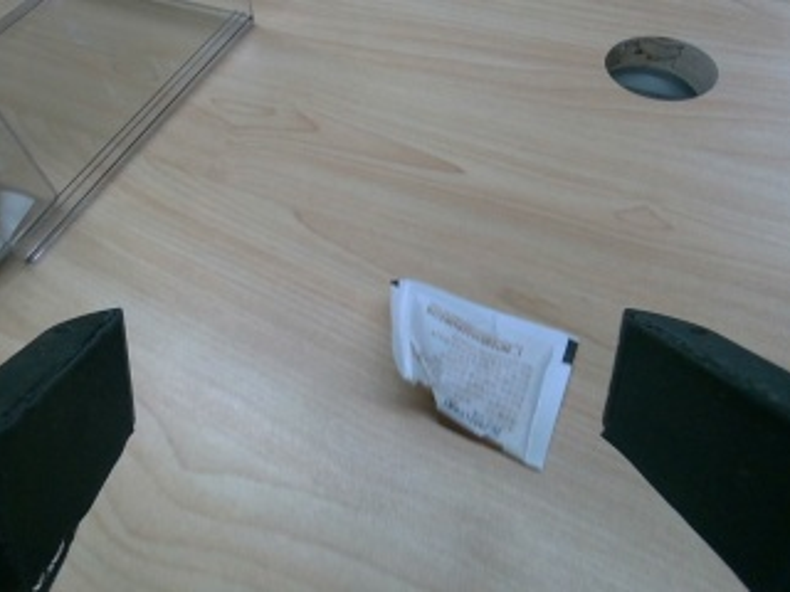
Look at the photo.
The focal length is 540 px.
- Quick check: width of the lone white sachet (metres)?
- 0.059 m
- Quick one: depth of the lone white sachet (metres)?
- 0.177 m
